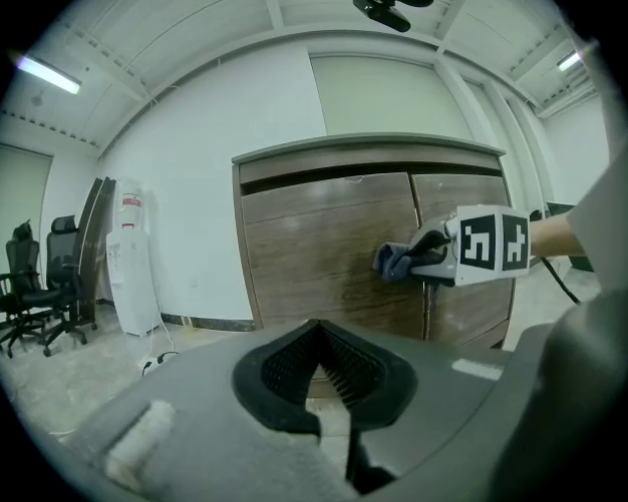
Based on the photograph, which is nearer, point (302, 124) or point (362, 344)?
point (362, 344)

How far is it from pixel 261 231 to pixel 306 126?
0.91 m

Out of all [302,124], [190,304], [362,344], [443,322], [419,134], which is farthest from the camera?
[190,304]

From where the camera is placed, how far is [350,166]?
0.29 metres

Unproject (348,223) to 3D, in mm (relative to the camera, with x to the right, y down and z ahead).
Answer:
(68, -53, 290)

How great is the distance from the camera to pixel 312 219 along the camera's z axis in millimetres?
294

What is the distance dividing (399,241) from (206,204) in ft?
3.69

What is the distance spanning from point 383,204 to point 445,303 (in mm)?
278

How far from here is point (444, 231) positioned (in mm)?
191

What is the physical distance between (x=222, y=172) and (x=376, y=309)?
1.14 m

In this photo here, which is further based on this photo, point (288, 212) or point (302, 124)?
point (302, 124)

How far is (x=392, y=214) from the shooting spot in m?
0.28

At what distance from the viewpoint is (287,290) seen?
0.30m

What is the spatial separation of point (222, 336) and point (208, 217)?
2.647 ft

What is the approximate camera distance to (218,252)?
888 mm

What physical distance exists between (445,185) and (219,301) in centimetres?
125.2

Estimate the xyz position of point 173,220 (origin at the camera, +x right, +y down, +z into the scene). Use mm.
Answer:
(-1089, -228, 902)

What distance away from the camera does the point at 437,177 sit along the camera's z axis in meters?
0.27

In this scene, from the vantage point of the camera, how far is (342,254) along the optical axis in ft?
0.97

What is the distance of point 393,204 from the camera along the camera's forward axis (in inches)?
11.09

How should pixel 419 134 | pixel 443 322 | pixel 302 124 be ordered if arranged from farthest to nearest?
pixel 302 124 > pixel 443 322 > pixel 419 134

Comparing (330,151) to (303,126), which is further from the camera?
(303,126)

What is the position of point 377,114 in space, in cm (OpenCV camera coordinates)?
(50.2, -106.9, 88.3)
